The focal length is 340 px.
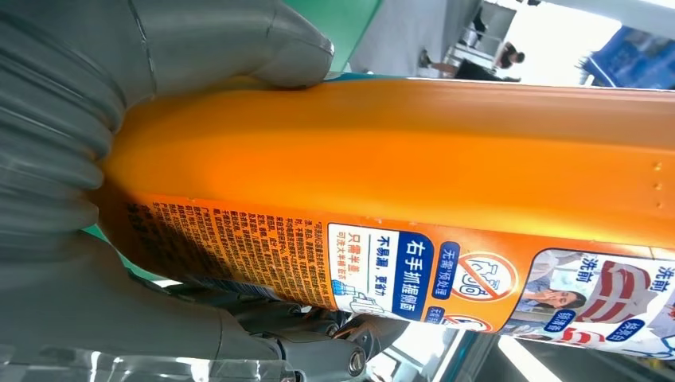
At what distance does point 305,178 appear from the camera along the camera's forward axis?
0.272 ft

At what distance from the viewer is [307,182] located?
0.272ft

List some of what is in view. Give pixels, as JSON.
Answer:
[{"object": "bottle", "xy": [415, 158]}]
